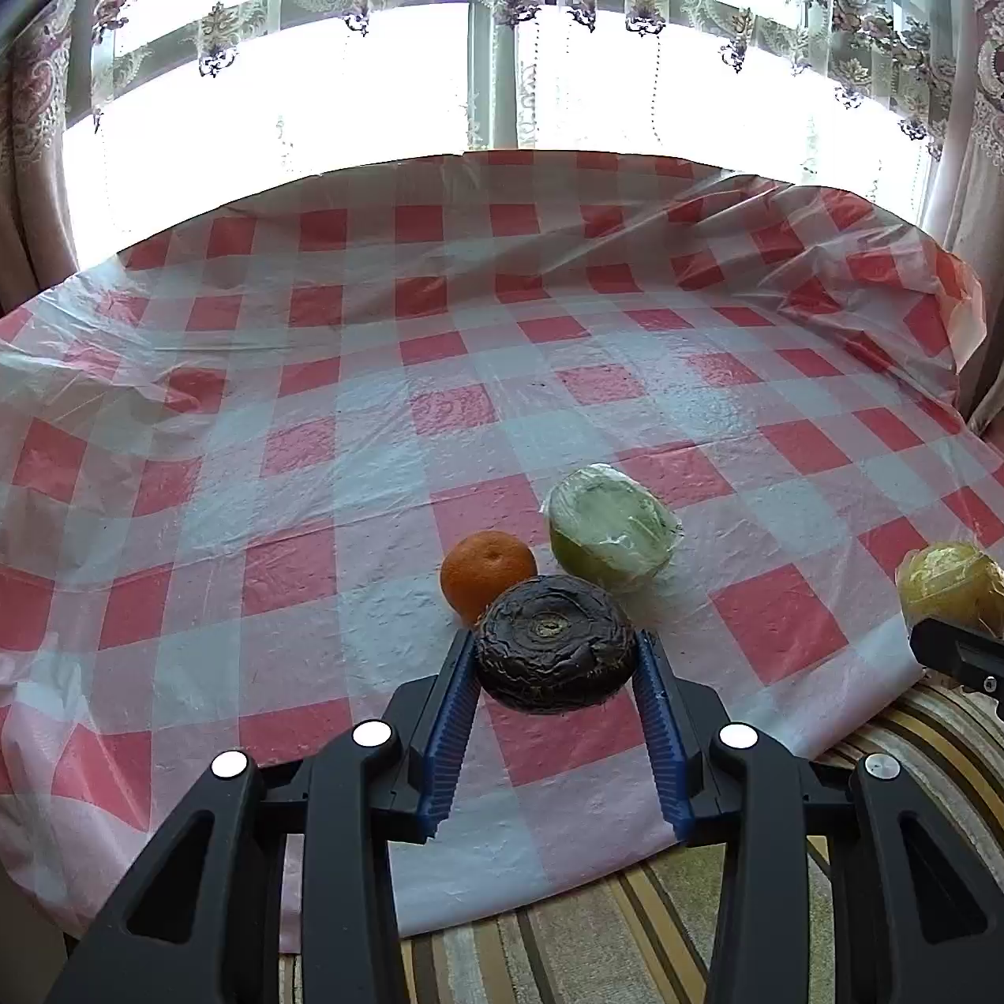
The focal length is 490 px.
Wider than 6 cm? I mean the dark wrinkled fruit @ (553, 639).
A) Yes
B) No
B)
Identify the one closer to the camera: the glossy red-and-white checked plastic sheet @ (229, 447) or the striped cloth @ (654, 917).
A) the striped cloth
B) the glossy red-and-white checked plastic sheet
A)
